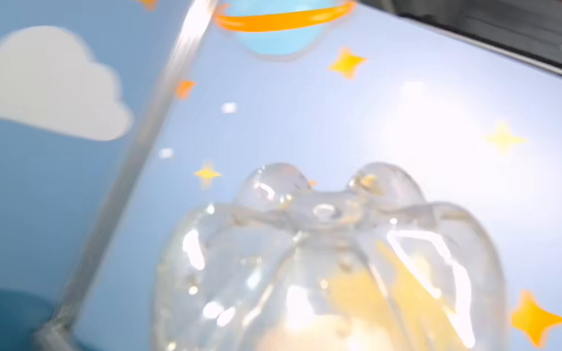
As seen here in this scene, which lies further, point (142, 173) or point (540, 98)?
point (142, 173)

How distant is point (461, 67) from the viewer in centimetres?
55.5

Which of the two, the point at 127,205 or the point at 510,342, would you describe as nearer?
the point at 510,342

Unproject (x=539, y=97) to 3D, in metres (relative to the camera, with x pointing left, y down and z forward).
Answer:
(-0.366, -0.103, 0.500)

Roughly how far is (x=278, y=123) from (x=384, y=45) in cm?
22.5

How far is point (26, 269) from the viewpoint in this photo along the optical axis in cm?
74.9

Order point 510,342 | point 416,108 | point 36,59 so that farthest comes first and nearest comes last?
point 36,59 → point 416,108 → point 510,342

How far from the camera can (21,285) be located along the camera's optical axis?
0.754 metres

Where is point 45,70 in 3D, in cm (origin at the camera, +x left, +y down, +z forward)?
(37.4, -15.8, 65.1)

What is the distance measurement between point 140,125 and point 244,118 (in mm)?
234

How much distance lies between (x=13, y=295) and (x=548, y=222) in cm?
91.0

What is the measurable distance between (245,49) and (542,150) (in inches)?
21.22

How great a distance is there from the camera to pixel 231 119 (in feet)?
2.465

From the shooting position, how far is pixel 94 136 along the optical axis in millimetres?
754

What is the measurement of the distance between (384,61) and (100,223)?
64.3 centimetres

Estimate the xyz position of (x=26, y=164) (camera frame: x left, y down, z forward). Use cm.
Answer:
(42.4, -1.7, 68.2)

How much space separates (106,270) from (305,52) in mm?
615

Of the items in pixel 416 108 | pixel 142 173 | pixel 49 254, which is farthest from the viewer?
pixel 142 173

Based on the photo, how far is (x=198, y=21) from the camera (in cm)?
79.8

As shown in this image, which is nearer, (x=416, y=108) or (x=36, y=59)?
(x=416, y=108)

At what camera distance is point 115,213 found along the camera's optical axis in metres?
0.843

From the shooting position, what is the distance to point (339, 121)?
2.104 ft

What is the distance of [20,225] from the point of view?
28.09 inches
